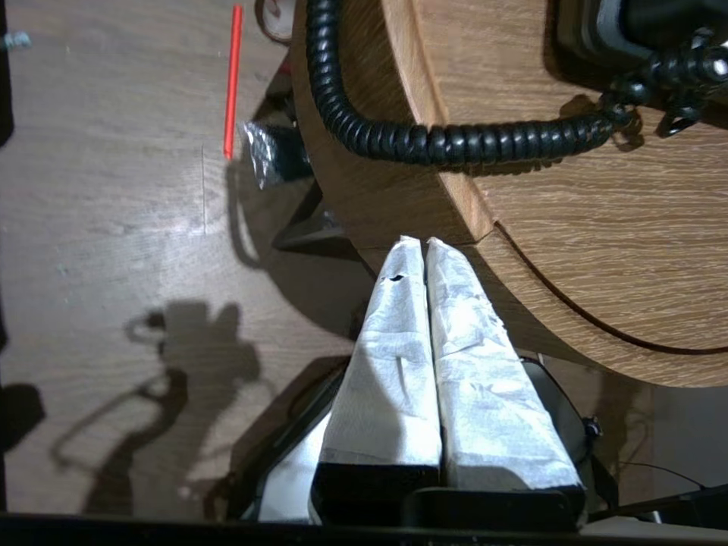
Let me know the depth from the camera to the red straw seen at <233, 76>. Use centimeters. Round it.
Around 87 cm.
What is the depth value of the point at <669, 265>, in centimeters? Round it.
Around 26 cm.
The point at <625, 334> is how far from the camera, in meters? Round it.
Around 0.25 m.
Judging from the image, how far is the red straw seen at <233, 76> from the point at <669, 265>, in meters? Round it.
Around 0.80 m.
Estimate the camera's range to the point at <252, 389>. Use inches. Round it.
Around 34 in.
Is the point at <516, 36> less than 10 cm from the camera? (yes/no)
No.
